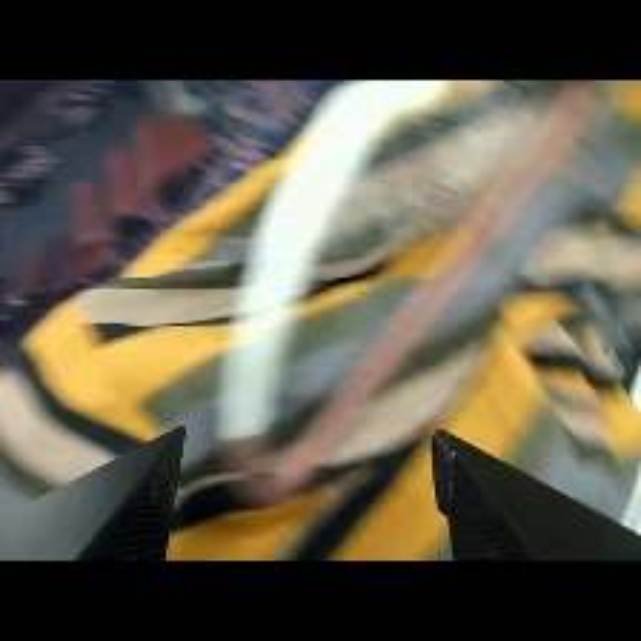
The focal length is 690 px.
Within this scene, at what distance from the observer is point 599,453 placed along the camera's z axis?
1.061ft
